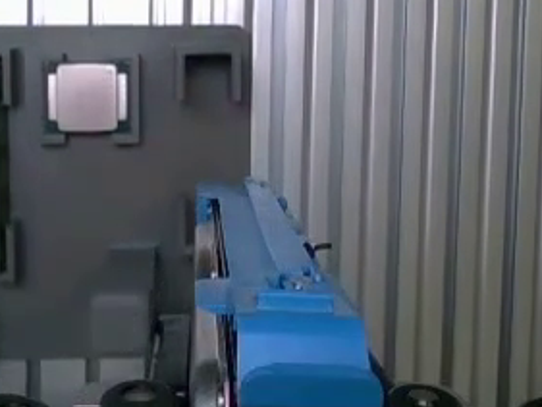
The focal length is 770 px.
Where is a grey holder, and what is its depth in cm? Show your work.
Location: (76, 137)
Edge pixels: (88, 29), (88, 353)
Size in the image = 353 - 29 = 324 px
Real size ≈ 20.9 cm
Distance = focal length · real size / size in the image = 770 · 20.9 / 324 = 49.7 cm
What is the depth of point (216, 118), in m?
0.491
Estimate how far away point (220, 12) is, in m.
0.496
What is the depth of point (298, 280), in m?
0.134
